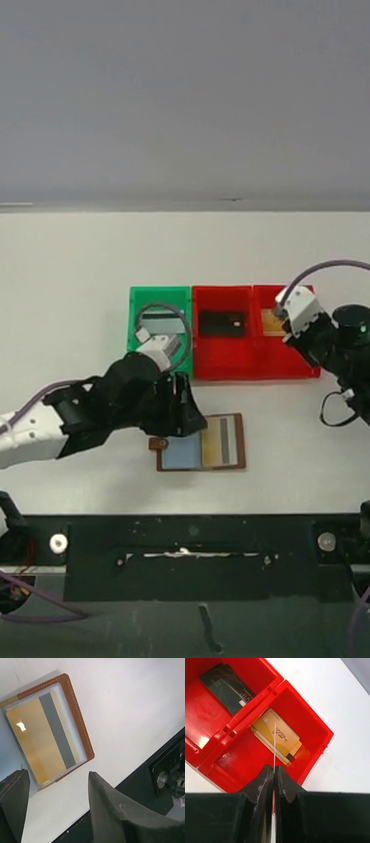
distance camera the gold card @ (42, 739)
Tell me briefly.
223 millimetres.
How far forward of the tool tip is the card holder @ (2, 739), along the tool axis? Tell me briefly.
Roughly 54 millimetres.
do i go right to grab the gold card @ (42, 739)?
no
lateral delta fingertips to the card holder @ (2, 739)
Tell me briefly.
About 53 millimetres to the left.
